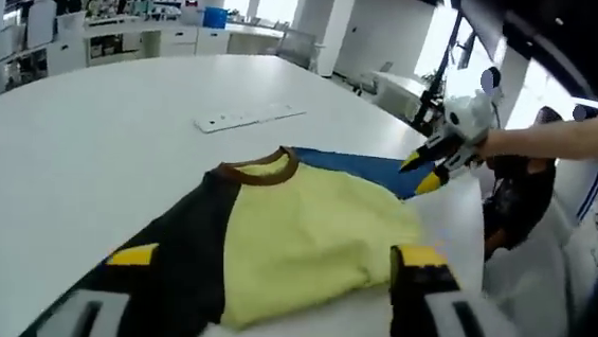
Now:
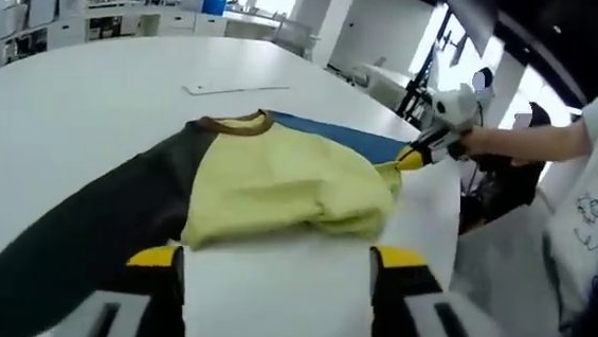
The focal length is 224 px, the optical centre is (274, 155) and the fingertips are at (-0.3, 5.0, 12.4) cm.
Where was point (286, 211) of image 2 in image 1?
[328, 281]
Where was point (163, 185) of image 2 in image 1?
[191, 262]
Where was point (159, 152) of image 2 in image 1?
[178, 215]
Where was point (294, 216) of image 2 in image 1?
[338, 287]
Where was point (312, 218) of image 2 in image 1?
[357, 286]
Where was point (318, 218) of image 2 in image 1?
[363, 286]
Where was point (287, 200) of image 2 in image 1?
[327, 266]
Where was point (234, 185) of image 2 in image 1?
[268, 254]
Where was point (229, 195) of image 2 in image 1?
[264, 267]
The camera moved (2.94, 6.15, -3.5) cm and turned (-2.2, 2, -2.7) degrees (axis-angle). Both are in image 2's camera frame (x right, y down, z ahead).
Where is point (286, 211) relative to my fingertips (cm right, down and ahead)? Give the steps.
In image 1: (328, 281)
Lens distortion: too large to triangulate
Depth by eye ~ 23.7 cm
Right of the camera ~ 1.2 cm
Down from the camera ~ 6.1 cm
Offset = (right, down, depth) - fingertips = (1.2, 6.1, 23.7) - (-0.3, 5.0, 12.4) = (1.5, 1.1, 11.3) cm
Would the fingertips close on that exact spot? no
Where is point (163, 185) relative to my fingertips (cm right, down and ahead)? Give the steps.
In image 1: (191, 262)
Lens distortion: too large to triangulate
Depth by eye ~ 23.1 cm
Right of the camera ~ -12.7 cm
Down from the camera ~ 3.5 cm
Offset = (right, down, depth) - fingertips = (-12.7, 3.5, 23.1) - (-0.3, 5.0, 12.4) = (-12.4, -1.5, 10.7) cm
Would the fingertips close on that exact spot? no
